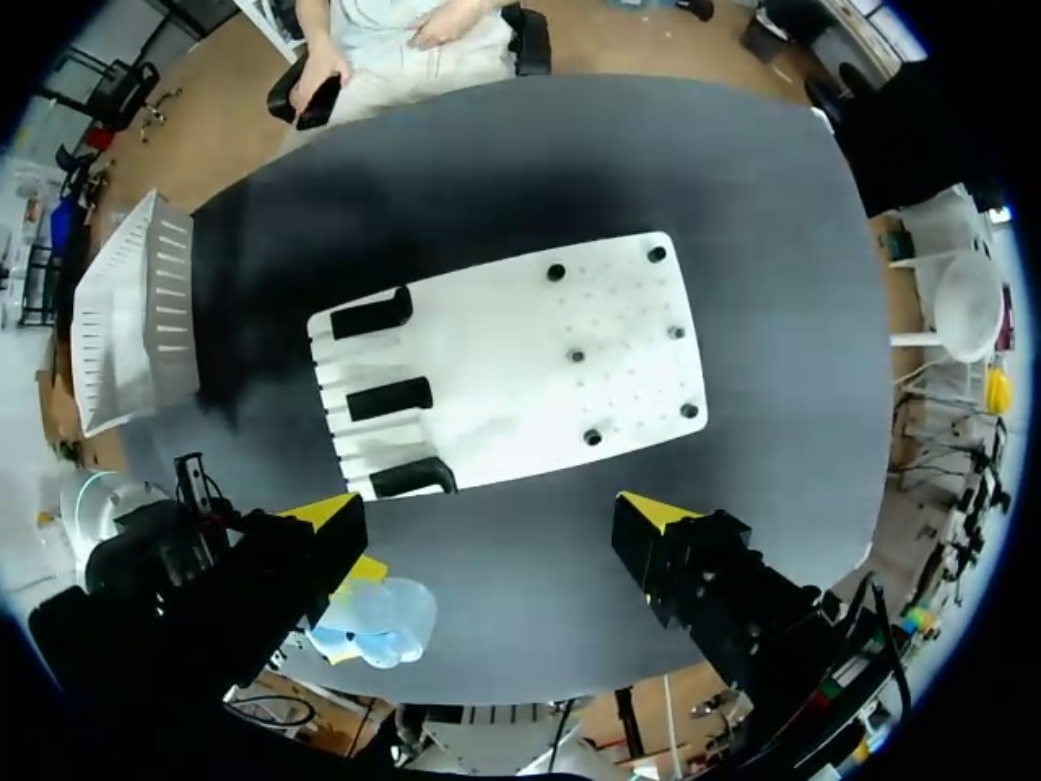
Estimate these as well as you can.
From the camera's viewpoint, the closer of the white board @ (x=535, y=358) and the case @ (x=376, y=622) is the case.
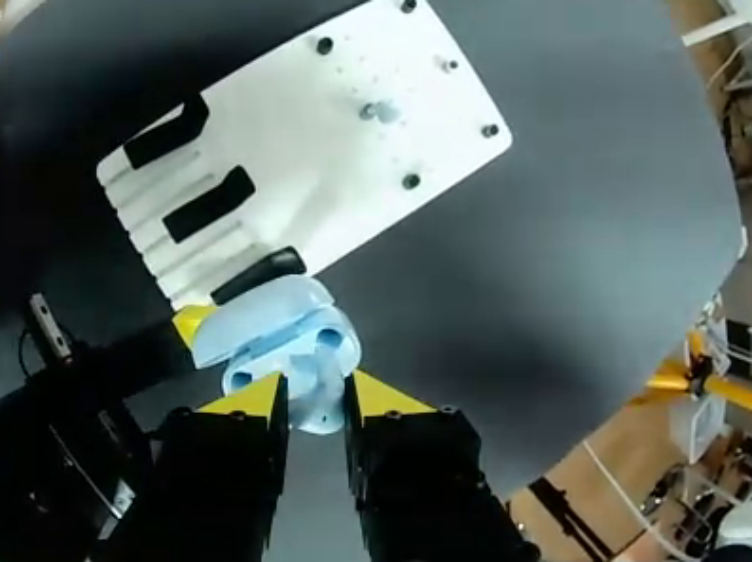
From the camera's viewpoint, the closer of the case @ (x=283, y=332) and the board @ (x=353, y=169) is the case.
